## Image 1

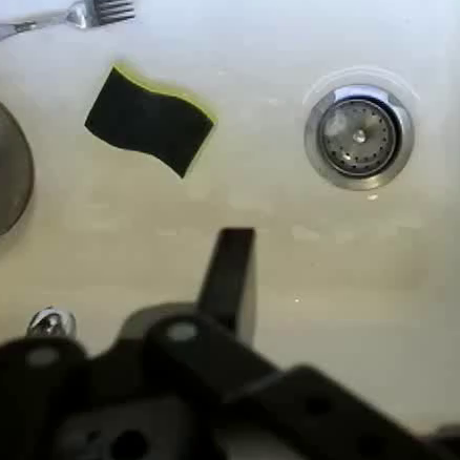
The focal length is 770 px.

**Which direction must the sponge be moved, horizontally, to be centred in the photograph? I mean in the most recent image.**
right

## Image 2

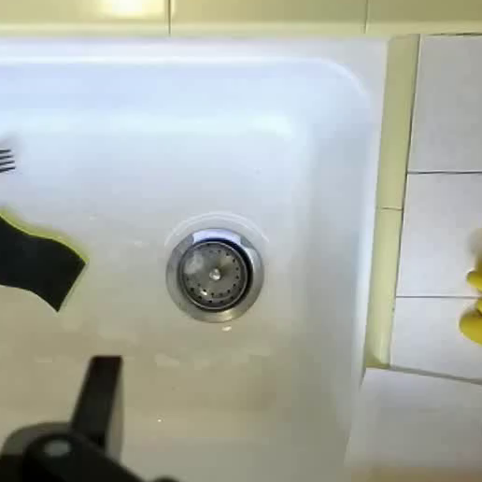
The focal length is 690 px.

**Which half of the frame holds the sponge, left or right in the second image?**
left

